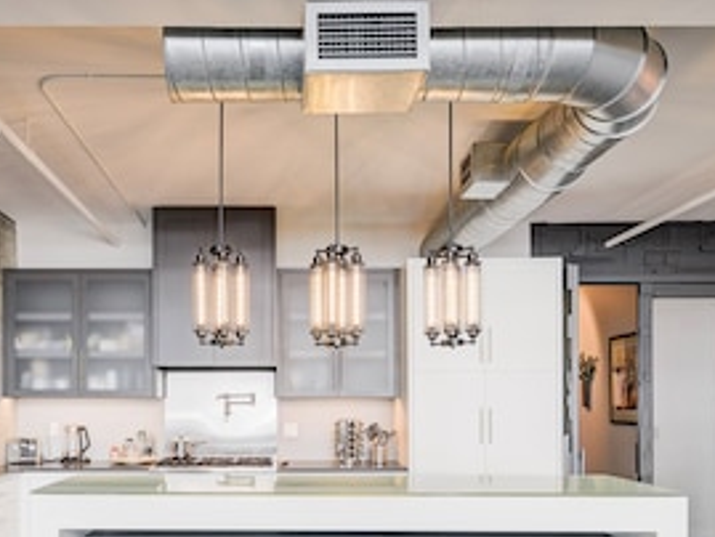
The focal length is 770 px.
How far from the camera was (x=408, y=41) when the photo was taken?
96.9 inches

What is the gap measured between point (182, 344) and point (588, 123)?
347 centimetres

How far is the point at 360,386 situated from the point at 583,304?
371cm

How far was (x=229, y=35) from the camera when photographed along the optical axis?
8.58 feet

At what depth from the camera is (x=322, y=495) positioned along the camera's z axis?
9.08 feet

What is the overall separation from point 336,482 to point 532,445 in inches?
122

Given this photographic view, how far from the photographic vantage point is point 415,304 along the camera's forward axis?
5.60 metres

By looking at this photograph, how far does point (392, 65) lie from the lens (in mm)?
2458

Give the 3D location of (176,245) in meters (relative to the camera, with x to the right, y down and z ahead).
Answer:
(-1.37, -0.16, 5.78)

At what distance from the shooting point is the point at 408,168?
515cm

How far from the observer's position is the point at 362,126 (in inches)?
171

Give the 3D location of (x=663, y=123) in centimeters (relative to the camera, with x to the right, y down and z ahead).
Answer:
(153, -70, 460)

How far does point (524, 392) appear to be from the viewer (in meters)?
5.97

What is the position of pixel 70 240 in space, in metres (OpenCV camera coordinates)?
(-2.37, -0.23, 6.19)

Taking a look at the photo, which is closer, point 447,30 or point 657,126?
point 447,30

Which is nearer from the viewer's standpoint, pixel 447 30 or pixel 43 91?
pixel 447 30

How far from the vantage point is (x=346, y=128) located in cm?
440

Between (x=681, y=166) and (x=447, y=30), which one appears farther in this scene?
(x=681, y=166)

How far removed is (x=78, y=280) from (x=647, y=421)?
188 inches

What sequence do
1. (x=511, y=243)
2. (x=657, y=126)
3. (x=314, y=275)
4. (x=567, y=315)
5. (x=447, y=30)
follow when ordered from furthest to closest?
1. (x=511, y=243)
2. (x=567, y=315)
3. (x=657, y=126)
4. (x=314, y=275)
5. (x=447, y=30)

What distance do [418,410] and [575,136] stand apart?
2.87m

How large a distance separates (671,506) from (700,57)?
1913 millimetres

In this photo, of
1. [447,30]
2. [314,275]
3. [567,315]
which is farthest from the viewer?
[567,315]
